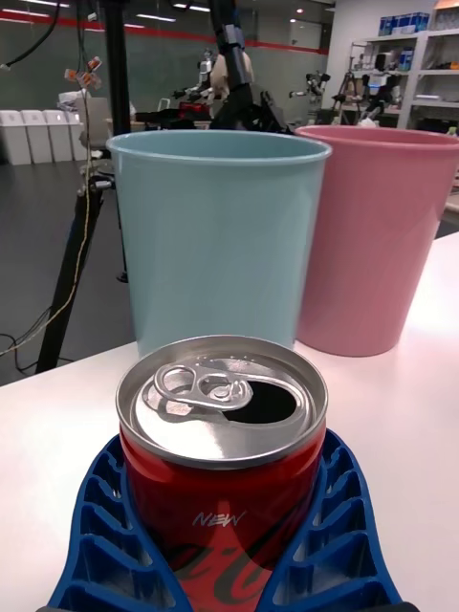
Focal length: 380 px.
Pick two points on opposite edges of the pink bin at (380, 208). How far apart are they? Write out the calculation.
True span: about 26.1 cm
Edges: (377, 128), (377, 354)
Span in pixels = 354 - 128 = 226 px
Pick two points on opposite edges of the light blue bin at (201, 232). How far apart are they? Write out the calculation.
True span: about 13.8 cm
Edges: (124, 244), (311, 233)
Span in pixels = sqrt((311 - 124)^2 + (244 - 233)^2) = 187 px
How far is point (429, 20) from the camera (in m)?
5.800
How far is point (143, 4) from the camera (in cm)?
599.8
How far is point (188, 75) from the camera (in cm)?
656.4
